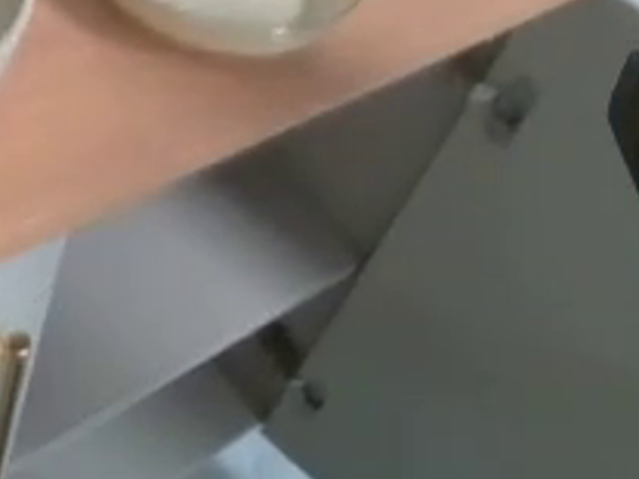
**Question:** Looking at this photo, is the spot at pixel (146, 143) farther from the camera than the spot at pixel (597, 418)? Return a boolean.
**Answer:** false

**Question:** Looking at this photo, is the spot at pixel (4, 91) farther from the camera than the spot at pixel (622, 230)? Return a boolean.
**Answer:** false

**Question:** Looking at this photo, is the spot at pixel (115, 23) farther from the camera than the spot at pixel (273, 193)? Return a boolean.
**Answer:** false

